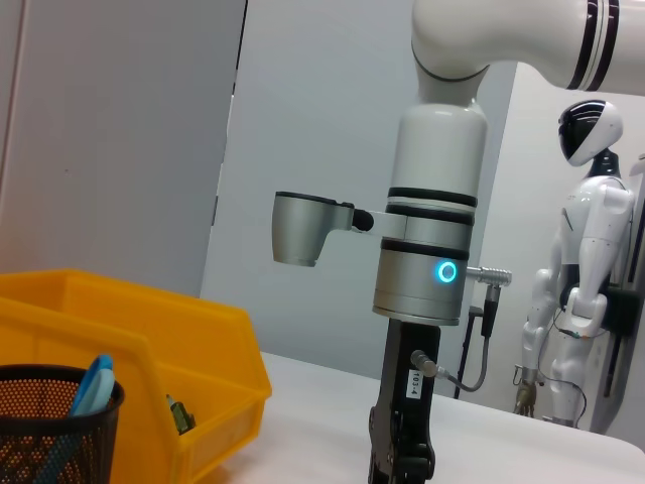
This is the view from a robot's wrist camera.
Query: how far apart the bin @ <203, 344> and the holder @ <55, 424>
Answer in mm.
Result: 233
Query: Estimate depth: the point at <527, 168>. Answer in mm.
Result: 2581
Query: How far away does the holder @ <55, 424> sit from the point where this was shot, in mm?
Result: 283
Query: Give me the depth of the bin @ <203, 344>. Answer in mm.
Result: 515
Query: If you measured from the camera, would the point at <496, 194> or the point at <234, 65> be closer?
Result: point at <234, 65>
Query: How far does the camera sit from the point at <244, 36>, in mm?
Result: 877
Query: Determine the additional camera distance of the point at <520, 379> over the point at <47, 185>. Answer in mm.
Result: 1818
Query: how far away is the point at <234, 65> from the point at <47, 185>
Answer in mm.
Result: 393
